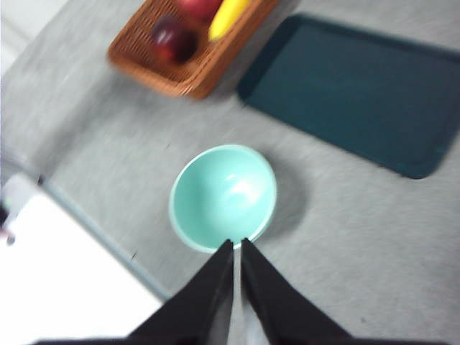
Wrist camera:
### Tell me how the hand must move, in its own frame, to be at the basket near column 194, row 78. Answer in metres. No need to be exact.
0.05 m left, 0.03 m up, 0.33 m forward

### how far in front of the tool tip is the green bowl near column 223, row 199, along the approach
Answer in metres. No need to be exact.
0.26 m

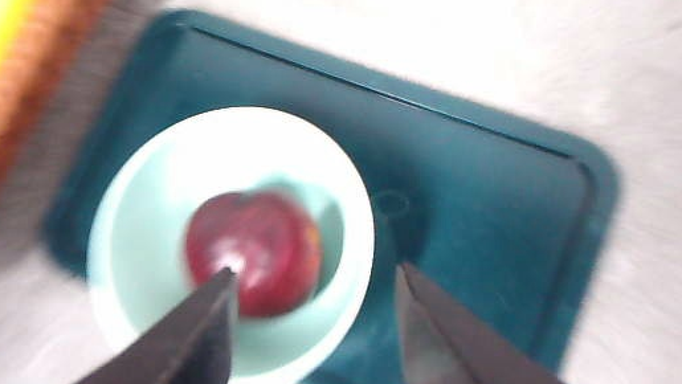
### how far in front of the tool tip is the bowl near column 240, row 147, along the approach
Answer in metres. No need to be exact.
0.16 m

